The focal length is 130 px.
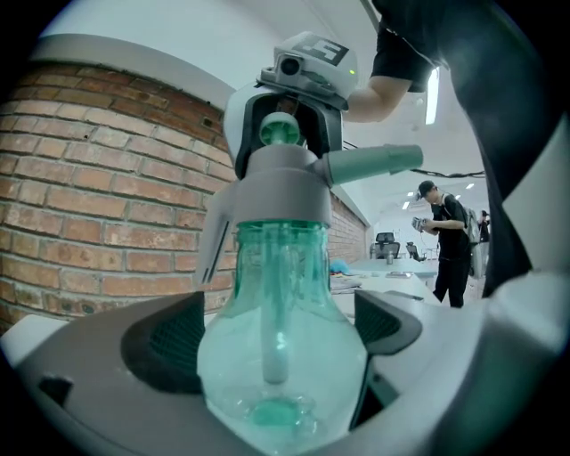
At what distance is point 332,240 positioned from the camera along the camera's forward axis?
1.106 meters

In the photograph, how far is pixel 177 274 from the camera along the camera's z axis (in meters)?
0.284

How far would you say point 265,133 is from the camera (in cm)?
8.7

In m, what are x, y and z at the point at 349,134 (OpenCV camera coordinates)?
(1.117, -1.610, 1.887)

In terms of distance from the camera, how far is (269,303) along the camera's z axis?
0.232 ft

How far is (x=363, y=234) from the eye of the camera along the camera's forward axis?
2.434 m

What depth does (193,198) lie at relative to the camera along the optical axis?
13.28 inches

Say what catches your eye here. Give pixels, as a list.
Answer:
- clear green spray bottle (282,347)
- person (446,240)

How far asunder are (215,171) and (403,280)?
3.391 feet

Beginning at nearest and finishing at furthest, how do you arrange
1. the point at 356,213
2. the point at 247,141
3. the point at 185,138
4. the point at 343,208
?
1. the point at 247,141
2. the point at 185,138
3. the point at 343,208
4. the point at 356,213

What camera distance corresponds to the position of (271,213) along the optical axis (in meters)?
0.068

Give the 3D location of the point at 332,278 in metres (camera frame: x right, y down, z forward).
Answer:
(0.276, 0.287, 0.714)

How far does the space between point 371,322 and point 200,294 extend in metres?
0.132

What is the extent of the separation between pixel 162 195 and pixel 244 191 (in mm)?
354

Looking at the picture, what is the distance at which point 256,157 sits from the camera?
7.9cm

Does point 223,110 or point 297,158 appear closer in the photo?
point 297,158

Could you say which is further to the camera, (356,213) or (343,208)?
(356,213)

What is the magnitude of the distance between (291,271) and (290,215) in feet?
0.105
